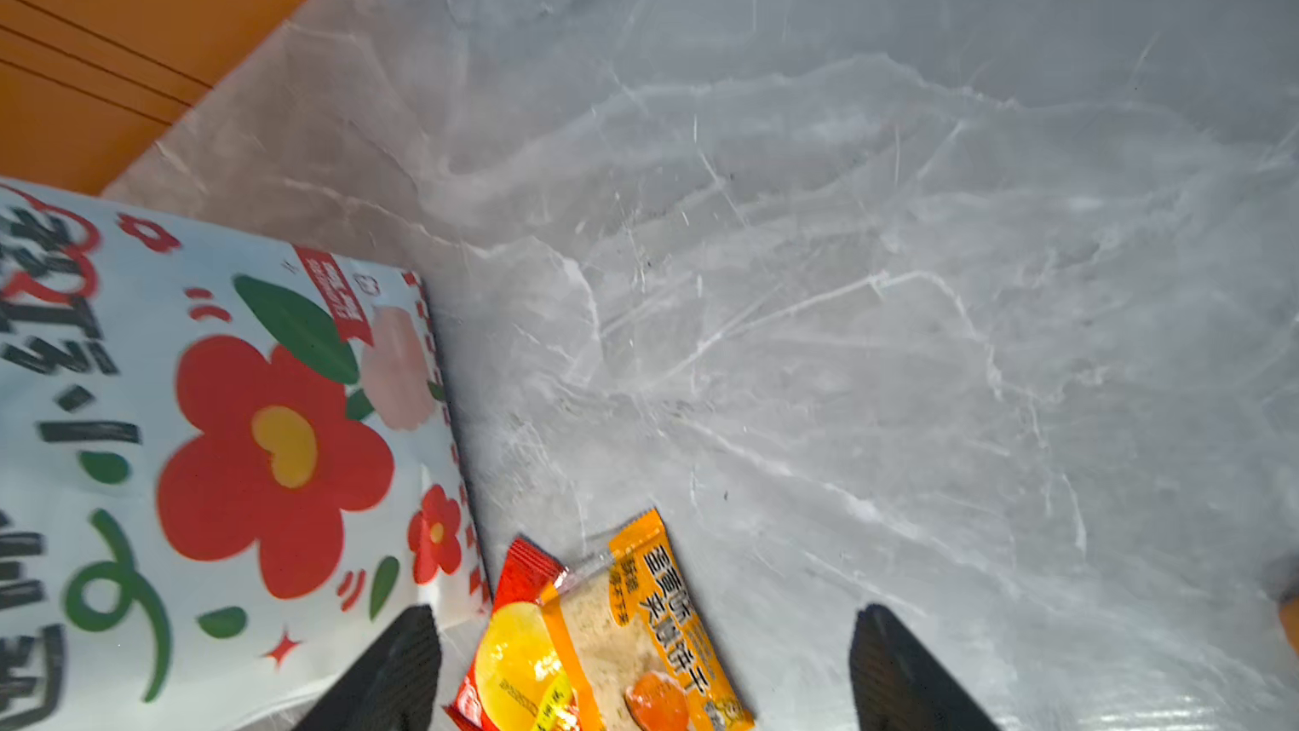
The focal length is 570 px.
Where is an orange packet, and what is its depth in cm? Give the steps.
Pixel: (658, 705)
Endpoints: (572, 687), (704, 627)
Apparent size = sqrt((704 - 572)^2 + (687 - 627)^2) = 145 px
Actual size: about 7.0 cm
Depth = focal length * actual size / apparent size = 570 * 7.0 / 145 = 27.5 cm
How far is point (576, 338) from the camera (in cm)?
34.0
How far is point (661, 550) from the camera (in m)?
0.293
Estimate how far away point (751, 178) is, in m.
0.306
